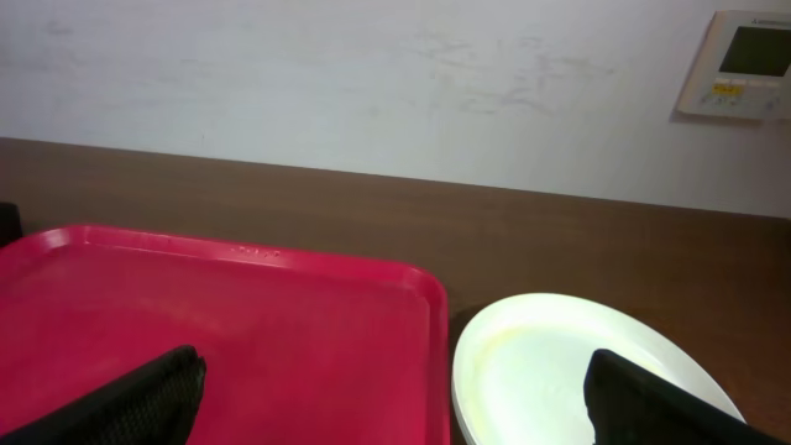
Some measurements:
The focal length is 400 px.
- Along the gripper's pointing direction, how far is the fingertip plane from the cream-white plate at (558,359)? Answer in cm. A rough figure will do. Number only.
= 17
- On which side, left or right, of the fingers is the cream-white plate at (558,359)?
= right
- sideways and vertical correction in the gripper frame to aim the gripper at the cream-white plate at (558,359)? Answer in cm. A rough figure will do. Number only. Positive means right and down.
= 13, 16
